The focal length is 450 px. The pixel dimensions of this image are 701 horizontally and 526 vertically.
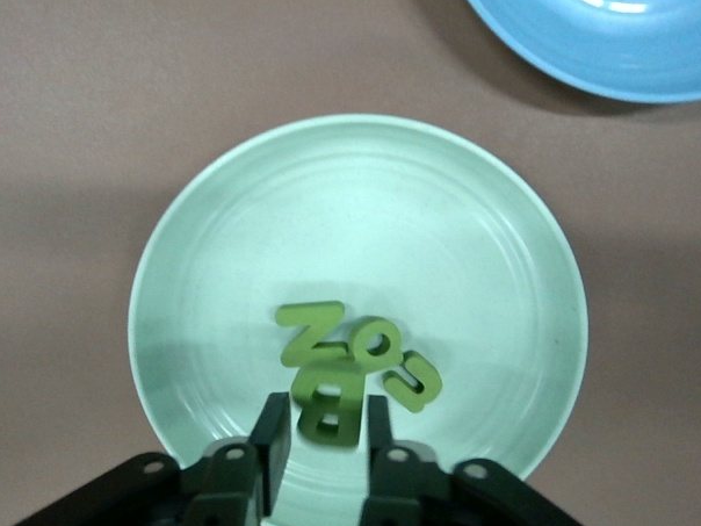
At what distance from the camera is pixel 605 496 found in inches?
9.24

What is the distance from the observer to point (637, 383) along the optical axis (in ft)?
0.724

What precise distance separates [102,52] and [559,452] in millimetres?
288

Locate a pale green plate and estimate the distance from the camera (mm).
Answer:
(212, 271), 203 mm

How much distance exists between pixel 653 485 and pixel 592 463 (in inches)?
1.42

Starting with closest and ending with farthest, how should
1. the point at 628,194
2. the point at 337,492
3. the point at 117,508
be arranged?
the point at 117,508
the point at 628,194
the point at 337,492

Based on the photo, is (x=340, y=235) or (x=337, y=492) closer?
(x=340, y=235)

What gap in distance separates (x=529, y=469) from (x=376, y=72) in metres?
0.188

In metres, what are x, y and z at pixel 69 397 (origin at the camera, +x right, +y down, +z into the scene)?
(-0.143, 0.069, 0.228)

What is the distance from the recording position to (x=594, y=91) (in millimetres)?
170

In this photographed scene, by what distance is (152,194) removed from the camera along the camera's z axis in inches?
8.09

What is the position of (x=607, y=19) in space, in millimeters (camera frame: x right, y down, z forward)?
(105, -100, 181)

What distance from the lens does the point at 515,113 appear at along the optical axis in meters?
0.195

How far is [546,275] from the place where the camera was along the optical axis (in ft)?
0.644

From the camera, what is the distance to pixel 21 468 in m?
0.238

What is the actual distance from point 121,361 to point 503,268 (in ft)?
0.623

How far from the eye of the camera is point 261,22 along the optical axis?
0.621 ft

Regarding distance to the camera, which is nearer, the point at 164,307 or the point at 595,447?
the point at 164,307
